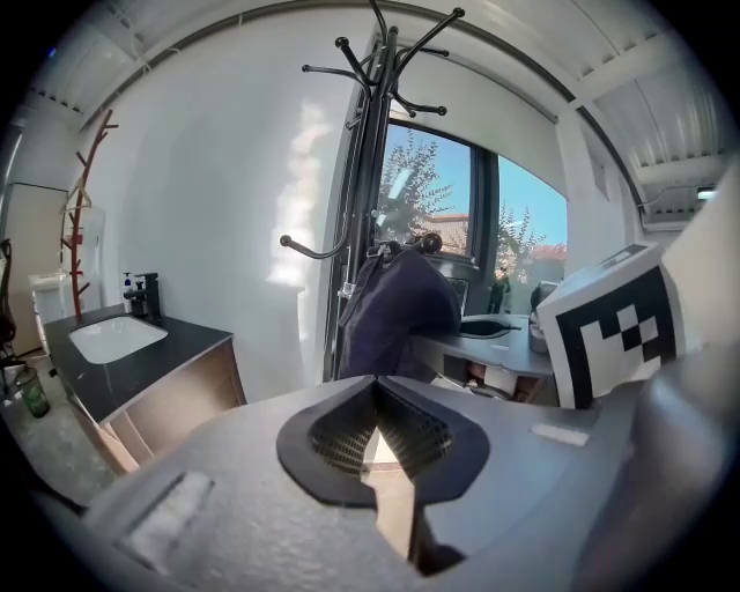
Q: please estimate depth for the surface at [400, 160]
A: Somewhere near 74.3 cm.
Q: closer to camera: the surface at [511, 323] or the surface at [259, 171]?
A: It's the surface at [511, 323].
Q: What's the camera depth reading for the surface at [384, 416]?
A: Close to 9.4 cm.
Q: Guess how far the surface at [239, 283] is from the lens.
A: I'd say 47.7 cm.
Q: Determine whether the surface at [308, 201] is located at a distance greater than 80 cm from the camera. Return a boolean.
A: False
